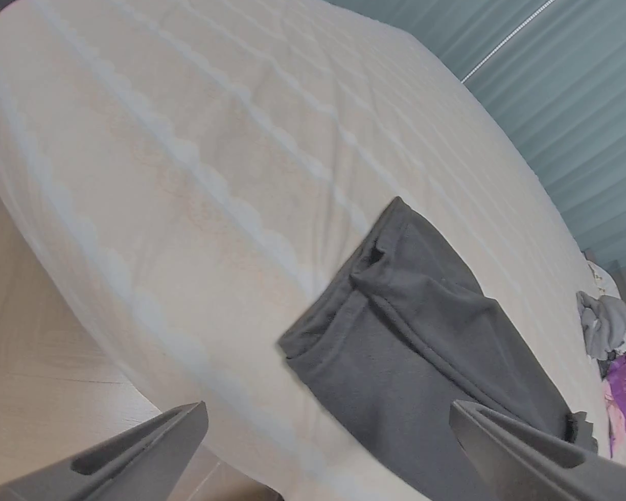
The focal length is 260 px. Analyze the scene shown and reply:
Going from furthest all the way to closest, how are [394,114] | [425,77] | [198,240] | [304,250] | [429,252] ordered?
[425,77] > [394,114] > [429,252] > [304,250] > [198,240]

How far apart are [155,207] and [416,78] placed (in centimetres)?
62.3

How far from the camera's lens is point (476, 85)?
1181 millimetres

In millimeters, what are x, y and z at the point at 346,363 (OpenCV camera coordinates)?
(18, 63, 138)

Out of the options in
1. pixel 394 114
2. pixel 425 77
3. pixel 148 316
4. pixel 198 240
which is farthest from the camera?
pixel 425 77

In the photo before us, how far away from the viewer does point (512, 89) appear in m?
1.081

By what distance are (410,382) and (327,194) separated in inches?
5.72

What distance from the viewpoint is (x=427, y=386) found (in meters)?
0.153

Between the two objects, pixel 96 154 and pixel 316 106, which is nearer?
pixel 96 154

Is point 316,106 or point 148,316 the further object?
point 316,106

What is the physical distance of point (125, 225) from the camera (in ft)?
0.403

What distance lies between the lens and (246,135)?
0.187m

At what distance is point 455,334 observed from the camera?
0.606 feet

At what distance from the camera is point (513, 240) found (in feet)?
1.221

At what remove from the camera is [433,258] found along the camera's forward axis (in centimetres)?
21.9

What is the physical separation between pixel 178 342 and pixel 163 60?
22.6 centimetres

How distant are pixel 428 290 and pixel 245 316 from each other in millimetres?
139

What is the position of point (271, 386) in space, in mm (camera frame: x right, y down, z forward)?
(-22, 67, 121)

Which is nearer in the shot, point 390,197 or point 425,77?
point 390,197

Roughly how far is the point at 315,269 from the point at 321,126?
147 mm

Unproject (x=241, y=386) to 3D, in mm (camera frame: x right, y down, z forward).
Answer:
(-36, 65, 117)

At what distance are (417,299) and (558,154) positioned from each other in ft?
5.508

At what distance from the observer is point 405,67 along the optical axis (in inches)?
20.89
